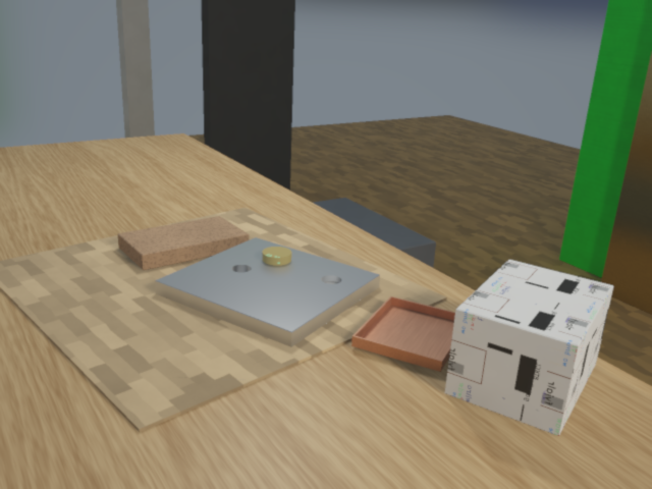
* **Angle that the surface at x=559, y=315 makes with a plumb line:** 90 deg
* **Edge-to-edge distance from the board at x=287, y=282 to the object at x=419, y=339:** 28 mm
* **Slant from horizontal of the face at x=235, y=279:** 0 deg
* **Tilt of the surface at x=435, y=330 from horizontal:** 0 deg
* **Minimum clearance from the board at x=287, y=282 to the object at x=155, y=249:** 6 mm
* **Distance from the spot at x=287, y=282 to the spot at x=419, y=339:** 141 mm
